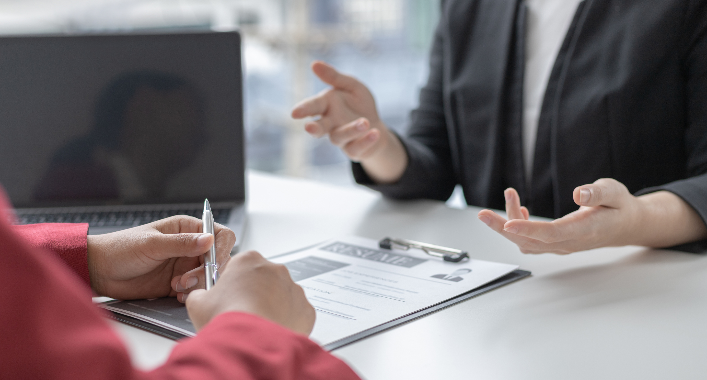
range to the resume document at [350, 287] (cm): 63.4
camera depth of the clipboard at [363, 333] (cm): 55.7
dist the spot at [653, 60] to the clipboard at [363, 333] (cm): 50.2
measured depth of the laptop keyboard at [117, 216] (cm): 83.3
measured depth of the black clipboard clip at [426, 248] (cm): 72.1
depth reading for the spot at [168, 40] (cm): 85.7
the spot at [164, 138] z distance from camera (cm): 86.6
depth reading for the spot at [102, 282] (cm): 60.9
